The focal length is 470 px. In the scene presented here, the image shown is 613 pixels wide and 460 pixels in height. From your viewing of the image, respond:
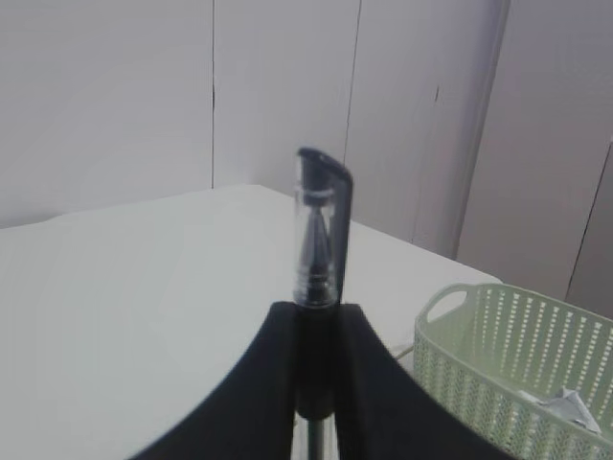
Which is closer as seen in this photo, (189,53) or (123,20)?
(123,20)

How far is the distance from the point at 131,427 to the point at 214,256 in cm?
31.4

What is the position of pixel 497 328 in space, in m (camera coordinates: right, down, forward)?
(0.182, 0.108, 0.451)

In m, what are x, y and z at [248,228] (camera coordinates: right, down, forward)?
(-0.094, 0.023, 0.764)

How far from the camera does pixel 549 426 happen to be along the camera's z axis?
0.286m

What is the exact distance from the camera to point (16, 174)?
0.698 meters

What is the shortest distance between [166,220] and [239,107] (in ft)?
0.909

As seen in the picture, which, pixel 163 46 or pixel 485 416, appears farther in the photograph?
pixel 163 46

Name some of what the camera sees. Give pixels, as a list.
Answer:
- dark clear-barrelled pen (318, 240)

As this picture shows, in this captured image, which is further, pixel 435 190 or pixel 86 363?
pixel 435 190

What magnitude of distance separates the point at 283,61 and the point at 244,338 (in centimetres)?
63.4

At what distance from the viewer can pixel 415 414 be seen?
0.072m

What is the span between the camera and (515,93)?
1.430m

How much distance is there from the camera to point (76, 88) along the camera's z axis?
0.717 meters

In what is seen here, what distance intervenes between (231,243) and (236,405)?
2.082 ft

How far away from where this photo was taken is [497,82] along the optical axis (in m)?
1.456

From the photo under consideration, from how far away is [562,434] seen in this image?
281 mm

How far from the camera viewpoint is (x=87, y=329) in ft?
1.557
